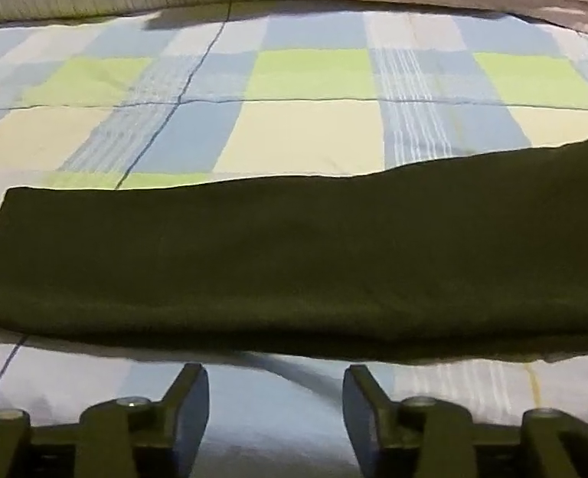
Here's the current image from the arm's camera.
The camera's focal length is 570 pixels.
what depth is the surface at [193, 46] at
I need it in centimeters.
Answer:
77.2 cm
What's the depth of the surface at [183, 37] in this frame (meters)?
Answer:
0.808 m
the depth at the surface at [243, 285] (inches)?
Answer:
13.3 in
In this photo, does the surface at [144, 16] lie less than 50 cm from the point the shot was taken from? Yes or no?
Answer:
no
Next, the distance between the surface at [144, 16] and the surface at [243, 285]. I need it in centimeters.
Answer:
74.9 cm
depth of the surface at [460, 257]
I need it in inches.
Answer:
13.0 in
